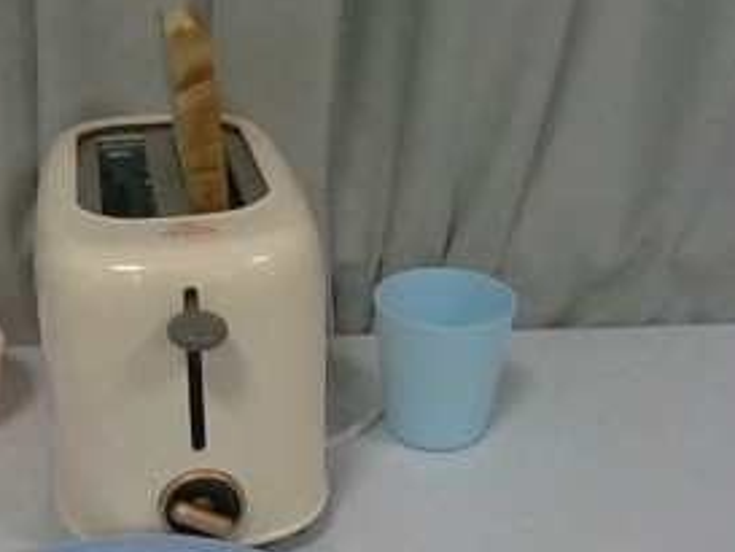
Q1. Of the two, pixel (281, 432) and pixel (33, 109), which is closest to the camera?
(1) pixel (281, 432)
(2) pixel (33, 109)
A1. (1) pixel (281, 432)

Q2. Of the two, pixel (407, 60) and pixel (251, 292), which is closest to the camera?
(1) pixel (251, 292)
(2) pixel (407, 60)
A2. (1) pixel (251, 292)

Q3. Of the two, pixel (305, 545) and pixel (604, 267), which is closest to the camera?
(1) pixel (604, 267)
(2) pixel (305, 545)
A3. (2) pixel (305, 545)

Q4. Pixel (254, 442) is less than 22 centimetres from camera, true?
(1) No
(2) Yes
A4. (1) No

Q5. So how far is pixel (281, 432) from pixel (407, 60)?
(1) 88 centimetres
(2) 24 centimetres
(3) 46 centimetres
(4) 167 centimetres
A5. (2) 24 centimetres

